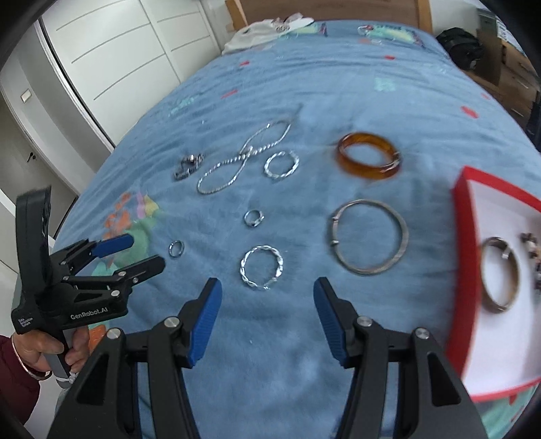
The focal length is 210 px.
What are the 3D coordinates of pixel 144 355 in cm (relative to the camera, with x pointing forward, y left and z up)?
(6.1, 5.0, -5.2)

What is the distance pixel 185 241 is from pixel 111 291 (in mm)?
110

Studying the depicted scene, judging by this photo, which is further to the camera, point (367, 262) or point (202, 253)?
point (202, 253)

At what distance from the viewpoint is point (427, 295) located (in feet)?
0.389

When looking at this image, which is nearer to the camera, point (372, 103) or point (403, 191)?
point (403, 191)

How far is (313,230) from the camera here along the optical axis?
0.181m

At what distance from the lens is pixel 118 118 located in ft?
2.665

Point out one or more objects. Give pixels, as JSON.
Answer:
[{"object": "plain silver bangle", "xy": [369, 241]}, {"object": "small gem ring", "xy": [254, 218]}, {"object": "amber bangle", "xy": [369, 159]}, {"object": "red box", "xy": [461, 236]}, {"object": "twisted silver bracelet", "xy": [261, 272]}]

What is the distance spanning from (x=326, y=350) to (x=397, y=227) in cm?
11.7

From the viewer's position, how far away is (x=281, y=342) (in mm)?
140

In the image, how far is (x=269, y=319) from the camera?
15.2cm

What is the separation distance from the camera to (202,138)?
1.050 feet

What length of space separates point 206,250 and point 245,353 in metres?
0.108

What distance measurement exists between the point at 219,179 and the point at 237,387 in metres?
0.227

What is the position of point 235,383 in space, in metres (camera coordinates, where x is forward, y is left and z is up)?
(0.128, 0.025, -0.123)

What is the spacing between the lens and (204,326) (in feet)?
0.277

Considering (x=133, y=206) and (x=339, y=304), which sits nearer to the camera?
(x=339, y=304)

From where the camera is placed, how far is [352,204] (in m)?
0.181
